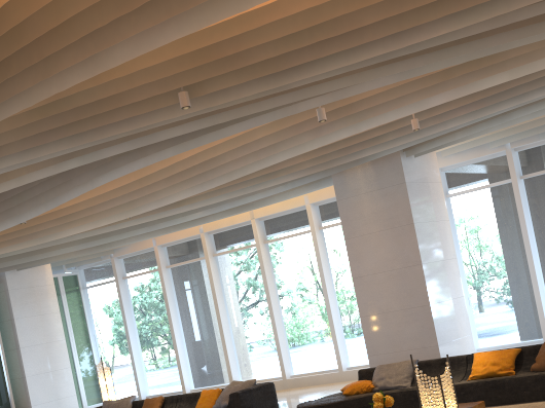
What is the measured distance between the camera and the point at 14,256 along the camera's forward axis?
59.1ft

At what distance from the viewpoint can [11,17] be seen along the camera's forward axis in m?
6.24

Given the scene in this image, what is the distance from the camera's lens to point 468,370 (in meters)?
11.4

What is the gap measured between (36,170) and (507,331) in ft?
30.0

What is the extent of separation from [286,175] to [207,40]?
6507mm

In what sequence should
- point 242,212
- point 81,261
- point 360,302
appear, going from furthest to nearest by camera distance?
point 81,261
point 242,212
point 360,302

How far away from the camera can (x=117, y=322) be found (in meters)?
21.1

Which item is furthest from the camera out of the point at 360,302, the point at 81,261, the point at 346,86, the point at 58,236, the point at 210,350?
the point at 81,261

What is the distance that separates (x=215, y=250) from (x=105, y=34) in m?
13.3

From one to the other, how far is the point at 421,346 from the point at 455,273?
1.48m

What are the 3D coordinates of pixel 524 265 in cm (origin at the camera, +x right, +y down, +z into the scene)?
(429, 105, 1541)

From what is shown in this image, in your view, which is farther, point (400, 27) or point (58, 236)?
point (58, 236)

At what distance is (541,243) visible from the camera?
15246 millimetres

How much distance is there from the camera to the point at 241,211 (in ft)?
55.0

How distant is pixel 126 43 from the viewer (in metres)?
6.33

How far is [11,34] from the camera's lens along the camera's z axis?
6.48 m

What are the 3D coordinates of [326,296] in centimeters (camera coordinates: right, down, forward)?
(104, 178, 1750)

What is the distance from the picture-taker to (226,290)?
19.2m

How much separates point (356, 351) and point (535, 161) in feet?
16.3

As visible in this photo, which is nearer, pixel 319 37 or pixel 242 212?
pixel 319 37

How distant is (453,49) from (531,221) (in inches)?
313

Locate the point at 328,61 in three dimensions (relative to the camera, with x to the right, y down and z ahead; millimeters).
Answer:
(465, -1172, 7702)

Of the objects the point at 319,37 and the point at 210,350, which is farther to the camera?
the point at 210,350
